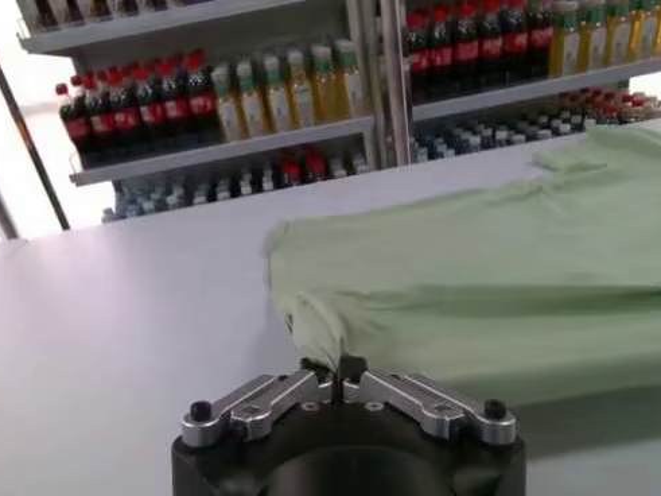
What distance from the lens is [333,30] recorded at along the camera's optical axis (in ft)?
4.768

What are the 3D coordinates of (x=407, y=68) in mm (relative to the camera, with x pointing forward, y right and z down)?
(1127, 189, -448)

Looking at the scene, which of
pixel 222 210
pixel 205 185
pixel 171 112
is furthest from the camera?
pixel 205 185

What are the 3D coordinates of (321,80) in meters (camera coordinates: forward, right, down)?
(1.219, -0.028, -0.457)

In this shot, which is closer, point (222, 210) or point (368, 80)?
point (222, 210)

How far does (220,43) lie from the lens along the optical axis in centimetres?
141.9

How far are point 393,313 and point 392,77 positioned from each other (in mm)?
950

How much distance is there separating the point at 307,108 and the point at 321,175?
7.66 inches

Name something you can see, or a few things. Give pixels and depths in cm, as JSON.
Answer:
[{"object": "cloth", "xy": [508, 270], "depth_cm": 33.0}]

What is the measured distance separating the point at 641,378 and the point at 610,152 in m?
0.373

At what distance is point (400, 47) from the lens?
1.097 meters

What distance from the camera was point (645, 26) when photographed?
1.271 m

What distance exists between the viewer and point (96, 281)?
44.2 centimetres

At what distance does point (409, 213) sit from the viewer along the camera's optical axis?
446 millimetres

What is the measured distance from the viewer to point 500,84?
1298 mm

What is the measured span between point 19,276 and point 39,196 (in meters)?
1.651

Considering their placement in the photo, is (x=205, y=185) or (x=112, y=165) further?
(x=205, y=185)

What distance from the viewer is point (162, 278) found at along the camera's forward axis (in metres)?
0.428
